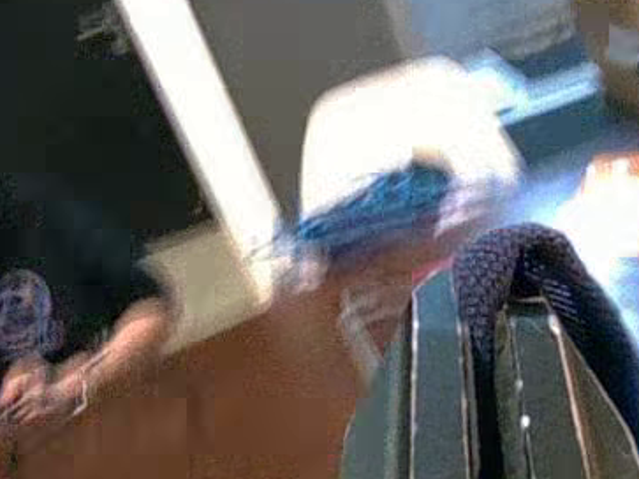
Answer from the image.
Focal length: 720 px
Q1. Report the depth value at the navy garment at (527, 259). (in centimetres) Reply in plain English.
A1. The camera sees the navy garment at (527, 259) at a depth of 10.1 centimetres.

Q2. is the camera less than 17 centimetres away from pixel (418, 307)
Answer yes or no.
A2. Yes

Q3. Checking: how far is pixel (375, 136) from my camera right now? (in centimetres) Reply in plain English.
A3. Pixel (375, 136) appears at a camera distance of 107.6 centimetres.

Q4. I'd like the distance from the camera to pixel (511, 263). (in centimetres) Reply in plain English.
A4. The estimated depth of pixel (511, 263) from the camera is 9.7 centimetres.

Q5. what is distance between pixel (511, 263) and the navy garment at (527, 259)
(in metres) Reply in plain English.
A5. As the crow flies, pixel (511, 263) to the navy garment at (527, 259) is 0.005 metres.

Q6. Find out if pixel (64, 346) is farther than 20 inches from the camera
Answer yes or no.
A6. Yes

